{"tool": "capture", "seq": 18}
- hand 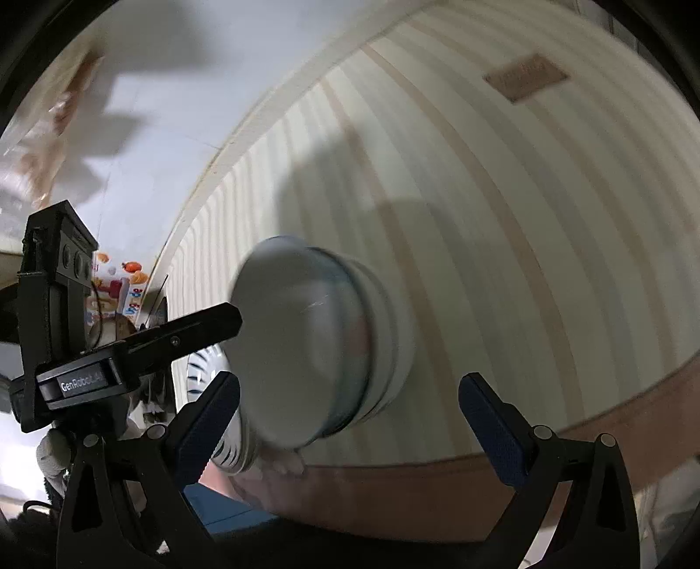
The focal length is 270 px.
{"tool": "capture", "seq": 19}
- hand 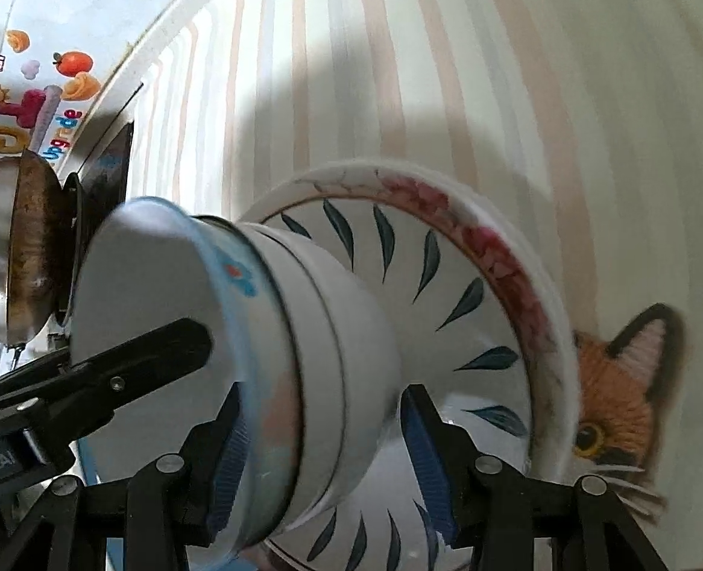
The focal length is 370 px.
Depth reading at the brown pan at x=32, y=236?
About 31.1 cm from the camera.
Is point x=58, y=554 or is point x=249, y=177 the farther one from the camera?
Point x=249, y=177 sits farther back.
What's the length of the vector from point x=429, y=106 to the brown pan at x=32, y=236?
Best guess: 43.2 cm.
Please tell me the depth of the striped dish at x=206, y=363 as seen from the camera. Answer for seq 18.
The camera is 34.7 cm from the striped dish at x=206, y=363.
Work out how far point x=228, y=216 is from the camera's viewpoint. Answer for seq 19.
24.6 cm.
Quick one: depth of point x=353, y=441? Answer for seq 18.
About 21.6 cm from the camera.
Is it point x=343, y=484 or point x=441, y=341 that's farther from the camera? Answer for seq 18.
That's point x=343, y=484.
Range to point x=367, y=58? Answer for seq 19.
About 18.0 cm from the camera.
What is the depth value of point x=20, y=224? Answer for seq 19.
The depth is 29.2 cm.
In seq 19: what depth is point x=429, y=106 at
The depth is 16.0 cm.
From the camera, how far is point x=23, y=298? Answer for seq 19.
Approximately 31.1 cm.
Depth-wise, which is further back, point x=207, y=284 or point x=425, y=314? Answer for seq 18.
Point x=207, y=284 lies farther out.
